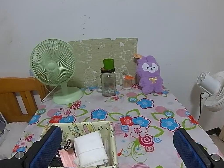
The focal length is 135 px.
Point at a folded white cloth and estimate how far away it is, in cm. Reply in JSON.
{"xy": [90, 149], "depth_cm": 28.1}
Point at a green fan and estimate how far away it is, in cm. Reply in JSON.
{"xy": [53, 67], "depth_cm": 51.1}
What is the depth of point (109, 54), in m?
0.758
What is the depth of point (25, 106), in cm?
79.4
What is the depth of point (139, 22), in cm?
69.3
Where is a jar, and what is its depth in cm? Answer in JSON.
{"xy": [107, 80], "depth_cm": 66.9}
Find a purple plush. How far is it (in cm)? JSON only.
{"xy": [149, 74], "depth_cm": 70.1}
